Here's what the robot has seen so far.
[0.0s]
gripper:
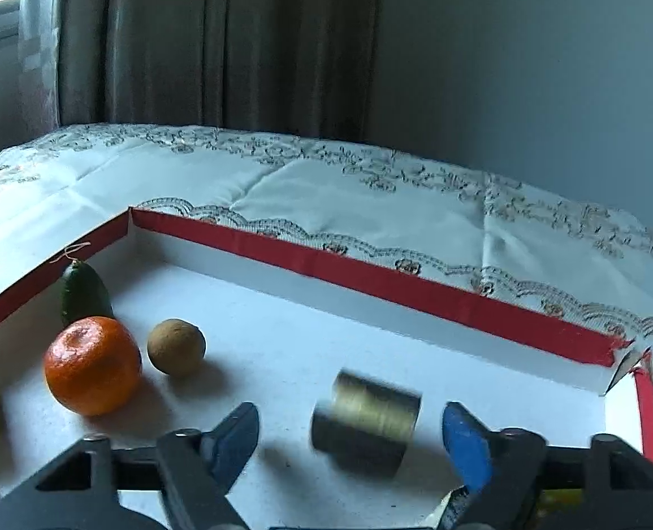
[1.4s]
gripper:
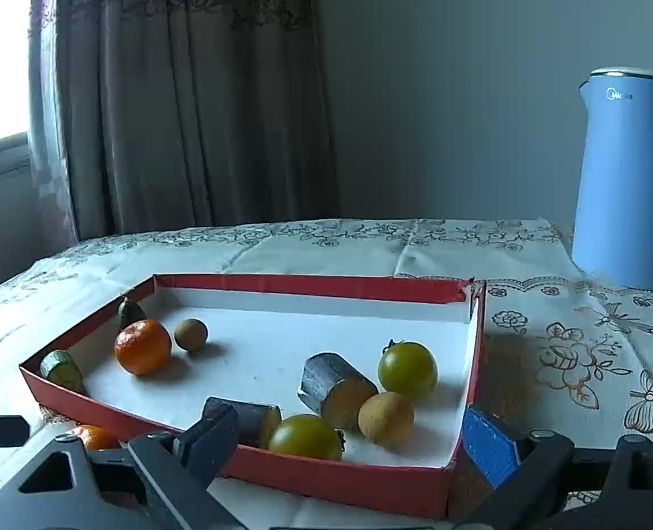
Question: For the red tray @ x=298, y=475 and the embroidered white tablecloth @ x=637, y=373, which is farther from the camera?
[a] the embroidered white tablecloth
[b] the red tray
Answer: a

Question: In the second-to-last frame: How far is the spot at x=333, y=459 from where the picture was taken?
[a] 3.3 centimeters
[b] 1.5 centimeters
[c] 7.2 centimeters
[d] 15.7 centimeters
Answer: d

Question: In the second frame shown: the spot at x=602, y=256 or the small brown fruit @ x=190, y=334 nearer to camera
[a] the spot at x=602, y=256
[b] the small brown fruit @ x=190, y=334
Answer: b

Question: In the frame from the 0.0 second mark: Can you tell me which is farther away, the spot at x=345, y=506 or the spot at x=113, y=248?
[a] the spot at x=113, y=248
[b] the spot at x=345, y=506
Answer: a

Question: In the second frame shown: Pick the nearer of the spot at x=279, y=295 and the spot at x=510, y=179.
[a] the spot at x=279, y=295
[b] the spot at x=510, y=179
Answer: a

